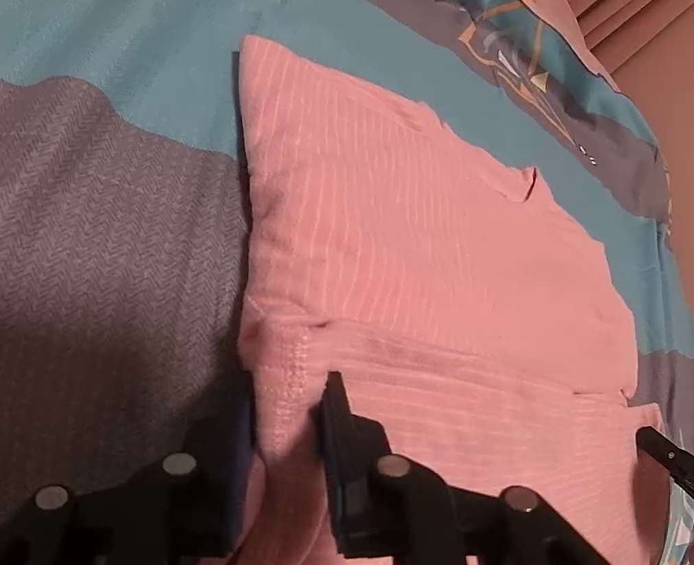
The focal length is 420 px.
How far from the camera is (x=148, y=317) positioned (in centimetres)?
11.5

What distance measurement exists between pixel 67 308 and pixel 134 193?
4.7 centimetres

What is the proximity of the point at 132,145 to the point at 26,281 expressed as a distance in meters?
0.06

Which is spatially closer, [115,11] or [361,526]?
[361,526]

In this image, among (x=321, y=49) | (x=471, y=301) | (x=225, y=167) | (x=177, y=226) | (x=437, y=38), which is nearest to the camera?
(x=177, y=226)

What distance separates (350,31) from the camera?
0.26 metres

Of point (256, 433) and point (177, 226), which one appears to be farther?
point (177, 226)

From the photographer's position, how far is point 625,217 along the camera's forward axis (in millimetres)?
521

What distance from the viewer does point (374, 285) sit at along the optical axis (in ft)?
0.48

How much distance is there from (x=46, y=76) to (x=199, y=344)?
0.402ft

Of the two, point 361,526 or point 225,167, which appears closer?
point 361,526

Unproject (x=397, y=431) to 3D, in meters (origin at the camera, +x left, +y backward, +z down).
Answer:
(-0.018, -0.133, 0.049)

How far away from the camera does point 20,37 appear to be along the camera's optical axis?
117mm

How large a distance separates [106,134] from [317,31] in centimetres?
17.0

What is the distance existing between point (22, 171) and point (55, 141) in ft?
0.05

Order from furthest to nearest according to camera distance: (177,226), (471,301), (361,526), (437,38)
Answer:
(437,38)
(471,301)
(177,226)
(361,526)

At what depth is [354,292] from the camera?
14.1 cm

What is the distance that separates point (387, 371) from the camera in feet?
0.45

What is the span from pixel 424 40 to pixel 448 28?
0.295 feet

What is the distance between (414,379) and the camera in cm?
14.4

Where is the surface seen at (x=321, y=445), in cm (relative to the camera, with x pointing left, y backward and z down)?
(0.6, -10.5, 4.3)

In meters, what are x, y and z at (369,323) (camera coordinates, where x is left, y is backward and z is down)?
(-0.008, -0.140, 0.014)

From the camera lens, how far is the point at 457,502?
0.08 m
